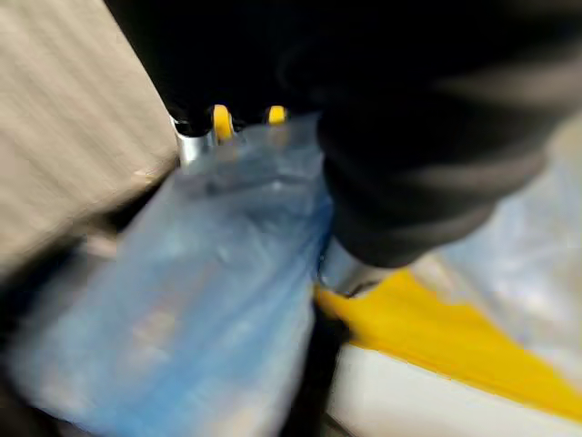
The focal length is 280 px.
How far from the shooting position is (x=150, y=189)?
131 millimetres

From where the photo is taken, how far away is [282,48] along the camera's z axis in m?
0.06

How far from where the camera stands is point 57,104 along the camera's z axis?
0.50 meters

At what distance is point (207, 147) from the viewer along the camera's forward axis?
0.14 metres

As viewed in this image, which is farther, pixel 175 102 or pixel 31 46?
pixel 31 46

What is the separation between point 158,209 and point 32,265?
65 millimetres

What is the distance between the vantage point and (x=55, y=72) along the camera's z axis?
19.98 inches

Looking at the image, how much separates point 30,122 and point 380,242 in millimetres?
642

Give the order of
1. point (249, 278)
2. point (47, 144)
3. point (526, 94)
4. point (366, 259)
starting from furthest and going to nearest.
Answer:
point (47, 144) > point (249, 278) > point (366, 259) > point (526, 94)

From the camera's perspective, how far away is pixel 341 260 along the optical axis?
0.10 m

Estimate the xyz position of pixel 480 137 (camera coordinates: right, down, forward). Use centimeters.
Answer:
(2.9, -1.6, 4.5)

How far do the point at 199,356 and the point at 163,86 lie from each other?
0.10m

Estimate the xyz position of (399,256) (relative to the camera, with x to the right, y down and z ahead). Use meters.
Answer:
(0.028, 0.006, 0.077)

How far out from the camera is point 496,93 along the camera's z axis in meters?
0.04

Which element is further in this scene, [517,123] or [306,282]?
[306,282]

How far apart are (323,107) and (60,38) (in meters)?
0.72

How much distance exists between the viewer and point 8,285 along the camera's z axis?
0.13 metres

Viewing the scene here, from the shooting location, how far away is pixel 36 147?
47.1cm

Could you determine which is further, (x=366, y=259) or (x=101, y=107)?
(x=101, y=107)

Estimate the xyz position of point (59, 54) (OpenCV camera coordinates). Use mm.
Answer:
(-436, -331, 516)

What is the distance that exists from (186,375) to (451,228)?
121mm

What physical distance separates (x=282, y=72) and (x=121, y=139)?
0.64m

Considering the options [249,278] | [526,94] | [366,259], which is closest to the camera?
[526,94]
